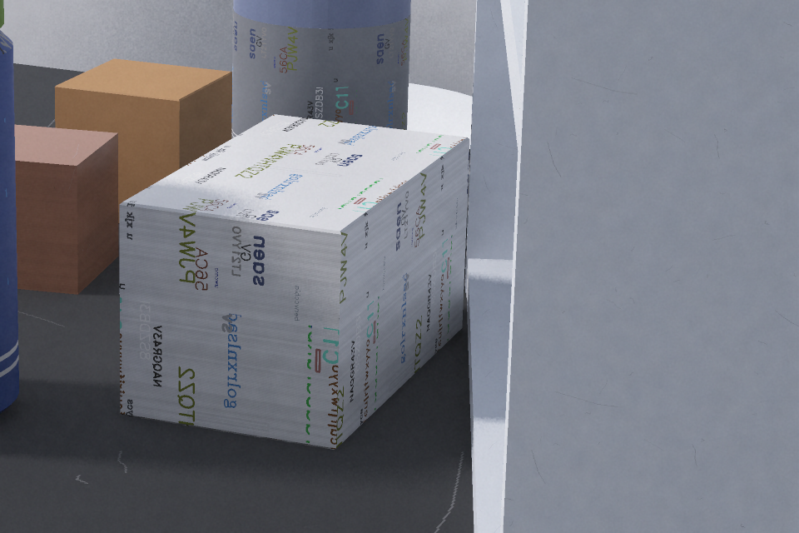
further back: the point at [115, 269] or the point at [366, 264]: The point at [115, 269]
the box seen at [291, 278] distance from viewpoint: 0.754 m
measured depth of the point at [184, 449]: 0.763 m
